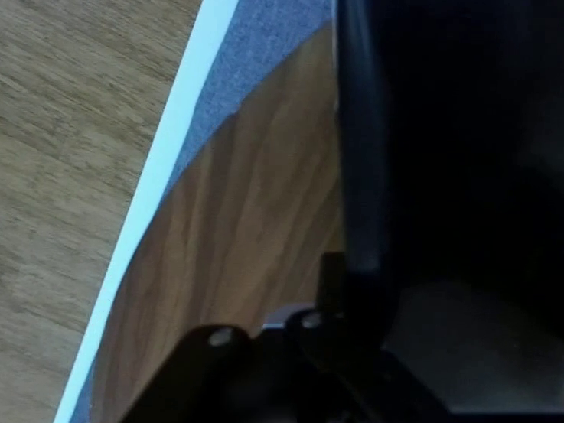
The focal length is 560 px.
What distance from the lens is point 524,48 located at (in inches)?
4.29

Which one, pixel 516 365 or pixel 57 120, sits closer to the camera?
pixel 516 365

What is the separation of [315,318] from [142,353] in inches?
4.11

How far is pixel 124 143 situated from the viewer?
1172mm

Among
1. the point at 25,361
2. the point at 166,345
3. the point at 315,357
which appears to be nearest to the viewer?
the point at 315,357

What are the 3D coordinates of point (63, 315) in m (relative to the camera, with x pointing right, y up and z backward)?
(-0.508, -0.246, -1.391)

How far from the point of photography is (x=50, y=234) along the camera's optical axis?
4.244 feet

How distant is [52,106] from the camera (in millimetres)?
1161

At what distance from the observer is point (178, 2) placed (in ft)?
3.400

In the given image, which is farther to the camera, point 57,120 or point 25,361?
point 25,361

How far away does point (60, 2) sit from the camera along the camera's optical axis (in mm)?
1073

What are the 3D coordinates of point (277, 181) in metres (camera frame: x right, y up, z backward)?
(-0.001, 0.009, -0.165)

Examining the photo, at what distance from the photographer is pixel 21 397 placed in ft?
5.021

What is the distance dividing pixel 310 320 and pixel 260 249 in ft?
0.190

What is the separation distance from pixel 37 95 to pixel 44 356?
2.172ft

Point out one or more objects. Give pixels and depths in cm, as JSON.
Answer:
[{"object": "wooden table", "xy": [242, 204], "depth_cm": 17.0}, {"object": "black case", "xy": [471, 121], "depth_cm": 11.6}]

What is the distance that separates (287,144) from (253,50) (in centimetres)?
52.2

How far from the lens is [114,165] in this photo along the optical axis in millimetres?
1198
